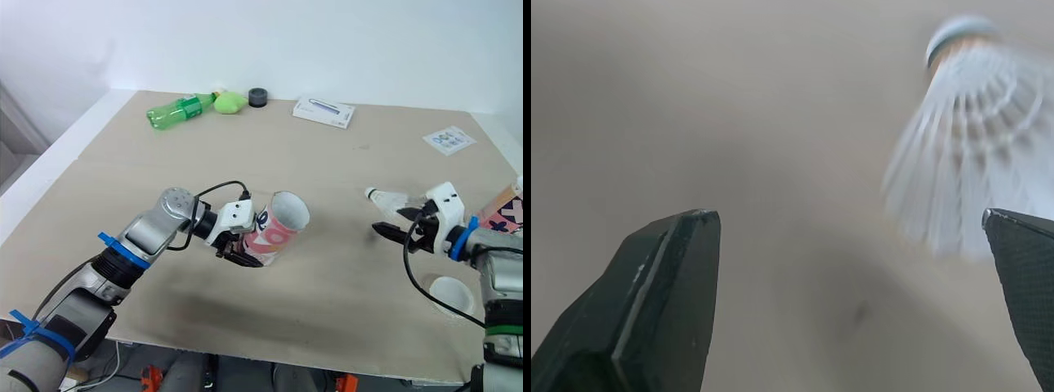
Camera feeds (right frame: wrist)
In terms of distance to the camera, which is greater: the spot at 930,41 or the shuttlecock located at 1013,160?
the spot at 930,41

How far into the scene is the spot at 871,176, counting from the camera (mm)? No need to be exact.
139 millimetres

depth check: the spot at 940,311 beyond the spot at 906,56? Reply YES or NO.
NO

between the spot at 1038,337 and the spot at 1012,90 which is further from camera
the spot at 1012,90

